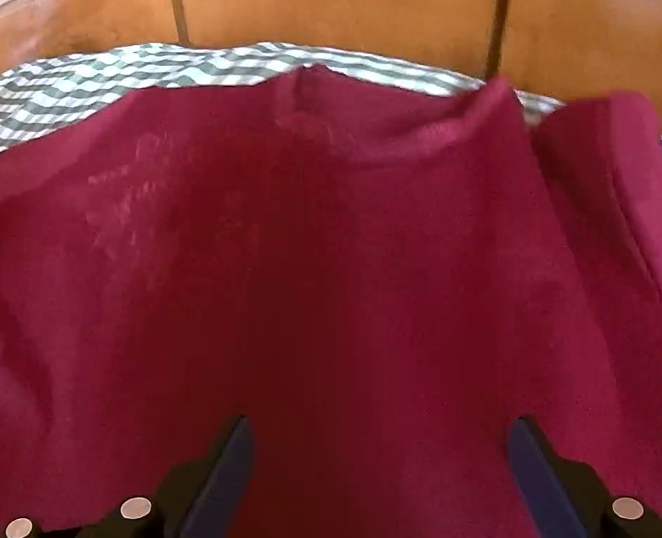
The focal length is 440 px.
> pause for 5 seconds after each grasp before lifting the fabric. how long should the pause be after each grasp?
it should pause for 5 seconds.
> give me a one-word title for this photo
laundry
> Quick check: how far is the dark red T-shirt at pixel 276,292 from point 88,472 in cm?
10.9cm
> Looking at this photo, is point 171,443 farther from the camera than point 621,7? (yes/no)
No
> Checking: how far is point 129,158 from my camera right now in cm?
25.8cm
> whether the dark red T-shirt at pixel 276,292 is farther from the viewer than point 496,11
(yes/no)
No
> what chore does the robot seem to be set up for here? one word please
folding
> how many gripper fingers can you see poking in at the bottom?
two fingers
